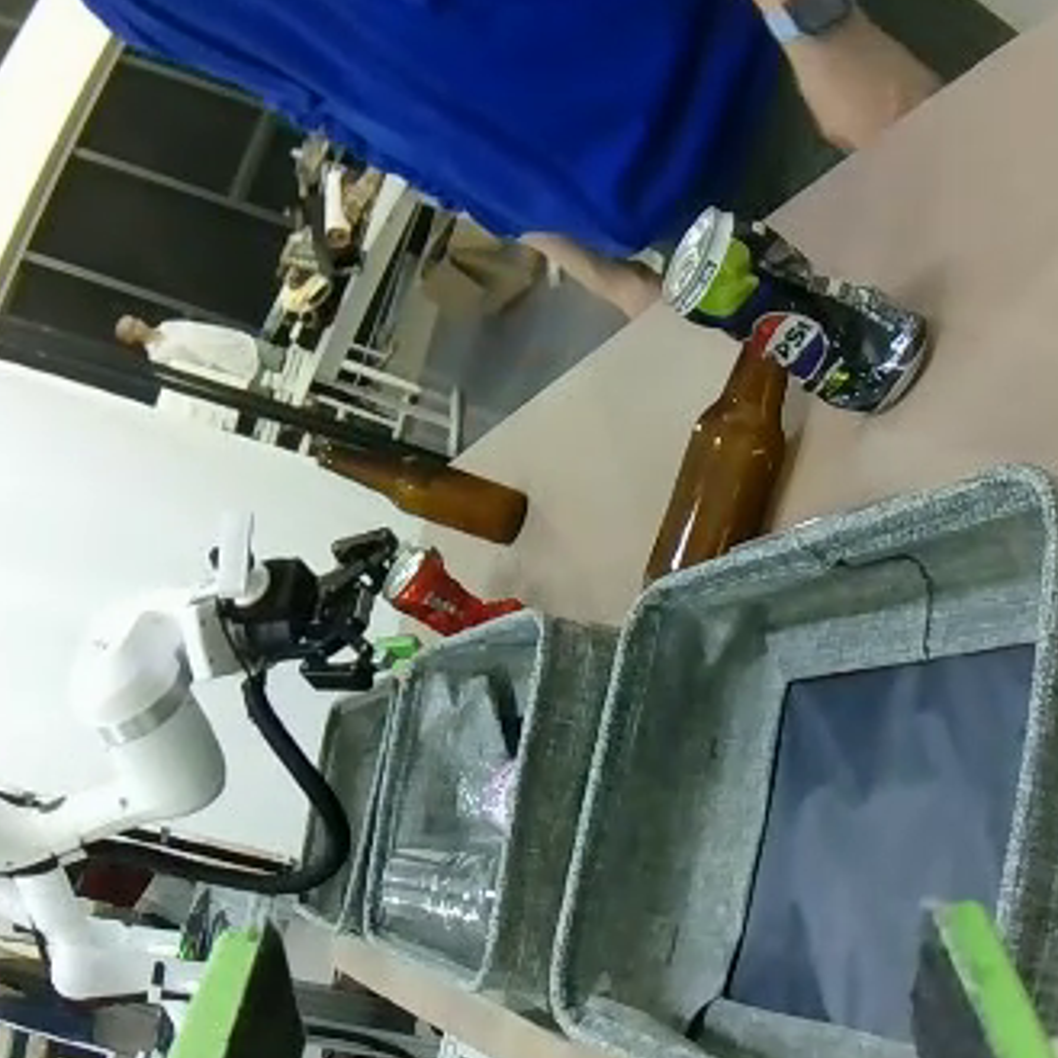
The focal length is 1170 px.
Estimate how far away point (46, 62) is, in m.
4.086
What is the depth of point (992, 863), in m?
0.414
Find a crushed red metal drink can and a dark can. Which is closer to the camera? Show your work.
Crushed red metal drink can: pixel (419, 593), depth: about 91.7 cm
Dark can: pixel (741, 281), depth: about 52.3 cm
Comparison: 52.3 < 91.7
Closer to the camera: dark can
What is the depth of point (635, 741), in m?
0.572
